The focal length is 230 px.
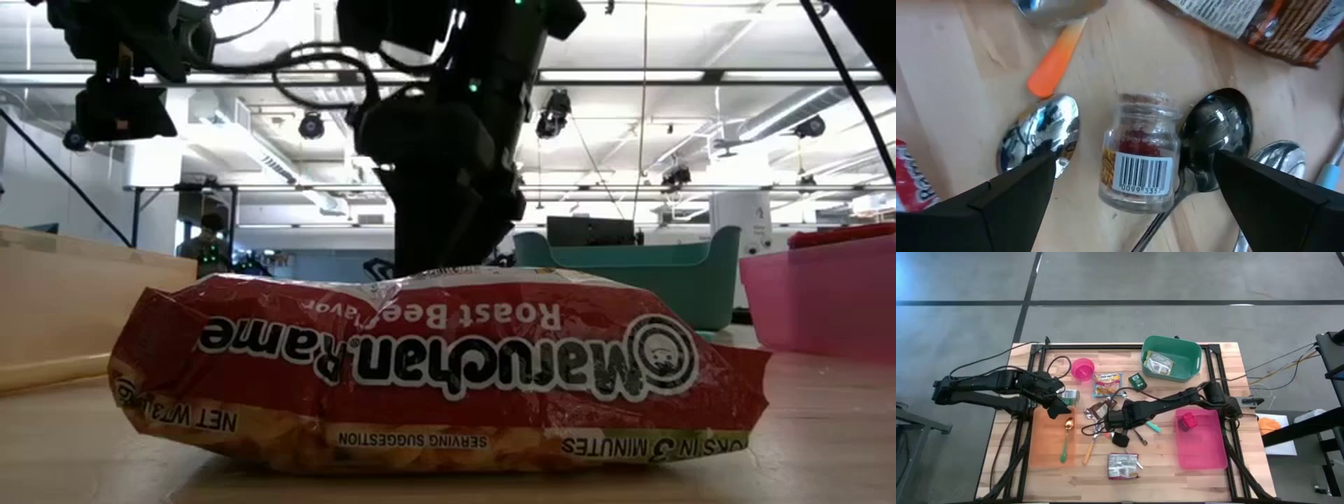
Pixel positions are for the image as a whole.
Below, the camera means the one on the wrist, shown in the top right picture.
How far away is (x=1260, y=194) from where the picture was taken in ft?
0.26

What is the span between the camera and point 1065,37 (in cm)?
13.6

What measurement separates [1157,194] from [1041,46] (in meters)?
0.11

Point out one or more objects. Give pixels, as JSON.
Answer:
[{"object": "small clear spice jar", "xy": [1137, 168]}]

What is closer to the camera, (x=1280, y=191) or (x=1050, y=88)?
(x=1280, y=191)

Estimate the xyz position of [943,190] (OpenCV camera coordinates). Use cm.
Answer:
(-10.9, 4.1, 14.0)

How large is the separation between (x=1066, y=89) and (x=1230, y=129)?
99mm

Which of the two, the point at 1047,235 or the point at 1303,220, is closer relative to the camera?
the point at 1303,220

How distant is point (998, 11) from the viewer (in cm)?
13.6

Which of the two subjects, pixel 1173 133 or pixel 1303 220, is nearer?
pixel 1303 220

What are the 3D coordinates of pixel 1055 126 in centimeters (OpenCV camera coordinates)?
(-3.7, 0.1, 13.4)

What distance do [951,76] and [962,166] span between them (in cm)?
5.5

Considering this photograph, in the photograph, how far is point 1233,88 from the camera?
0.14 meters

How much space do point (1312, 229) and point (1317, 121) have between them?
120 millimetres

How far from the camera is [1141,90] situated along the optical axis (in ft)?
0.47

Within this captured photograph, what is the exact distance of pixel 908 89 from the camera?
5.35 inches

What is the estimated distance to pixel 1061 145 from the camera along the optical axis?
0.440 ft

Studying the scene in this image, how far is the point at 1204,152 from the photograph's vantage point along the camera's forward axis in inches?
5.03
